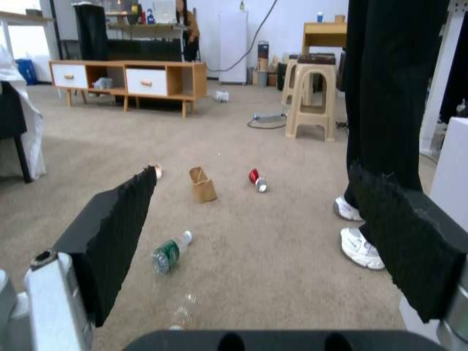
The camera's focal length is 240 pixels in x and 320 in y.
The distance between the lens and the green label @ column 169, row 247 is 73.0 cm.
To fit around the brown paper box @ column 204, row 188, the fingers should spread 8.4 cm.
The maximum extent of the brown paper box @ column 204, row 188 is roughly 16.8 cm.
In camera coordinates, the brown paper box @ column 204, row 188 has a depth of 105.4 cm.
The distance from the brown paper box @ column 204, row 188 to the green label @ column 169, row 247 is 35.3 cm.
